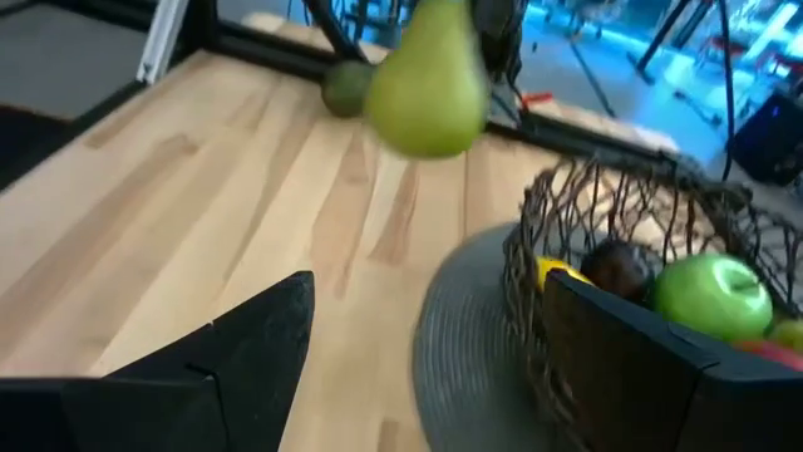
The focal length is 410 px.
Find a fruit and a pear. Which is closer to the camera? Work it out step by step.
Fruit: pixel (346, 79), depth ≈ 47.7 cm
Pear: pixel (424, 107), depth ≈ 22.4 cm
Compare the depths: 22.4 < 47.7
Closer to the camera: pear
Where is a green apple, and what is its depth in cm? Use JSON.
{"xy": [712, 296], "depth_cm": 30.9}
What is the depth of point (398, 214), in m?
0.406
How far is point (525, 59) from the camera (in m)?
3.433
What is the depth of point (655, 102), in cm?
345.6
